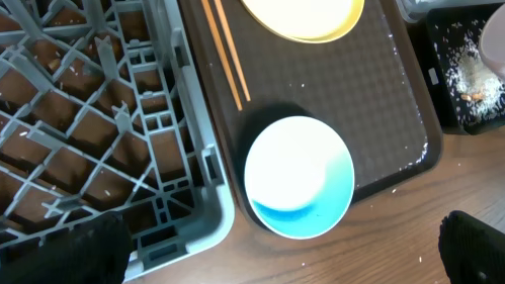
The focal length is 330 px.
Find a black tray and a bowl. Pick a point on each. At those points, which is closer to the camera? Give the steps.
Black tray: pixel (450, 23), depth ≈ 48.1 cm
Bowl: pixel (300, 170), depth ≈ 36.9 cm
Comparison: 36.9 < 48.1
Answer: bowl
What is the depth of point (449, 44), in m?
0.469
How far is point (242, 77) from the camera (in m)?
0.368
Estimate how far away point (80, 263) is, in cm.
7.4
